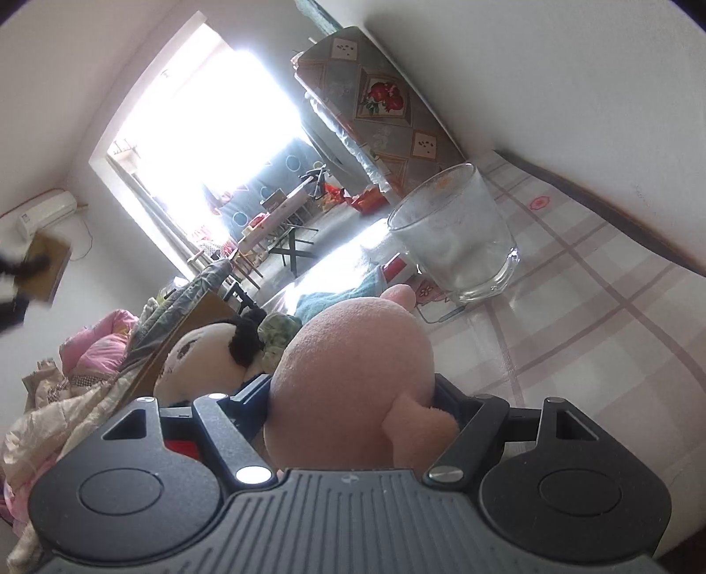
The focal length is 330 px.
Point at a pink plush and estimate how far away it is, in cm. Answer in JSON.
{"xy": [351, 387], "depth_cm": 9.6}
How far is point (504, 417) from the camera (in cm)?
7.7
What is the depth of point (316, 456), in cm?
9.2
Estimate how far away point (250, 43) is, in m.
1.933
